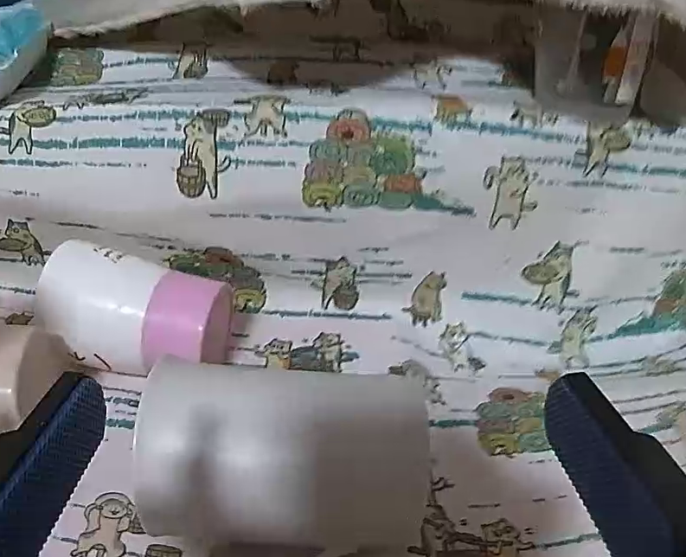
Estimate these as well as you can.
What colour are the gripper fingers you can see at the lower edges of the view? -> They are dark navy blue and black.
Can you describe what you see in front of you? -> A plain whitish cylinder lies on its side between my two gripper fingers, on a pale cloth printed with cartoon animals. Behind it to the left is a smaller white container with a pink end, and a beige object is partly visible at the left edge. A clear container holding some items stands in the upper right.
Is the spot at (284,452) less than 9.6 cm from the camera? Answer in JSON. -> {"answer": false}
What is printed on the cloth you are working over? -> It is printed with small cartoon animals that look like cats, along with broken teal lines and piles of colourful rounded shapes.
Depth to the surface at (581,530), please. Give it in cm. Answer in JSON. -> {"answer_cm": 22.7}
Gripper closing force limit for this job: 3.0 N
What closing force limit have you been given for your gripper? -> 3.0 N
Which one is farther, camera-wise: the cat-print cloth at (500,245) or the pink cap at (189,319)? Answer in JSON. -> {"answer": "cat-print cloth"}
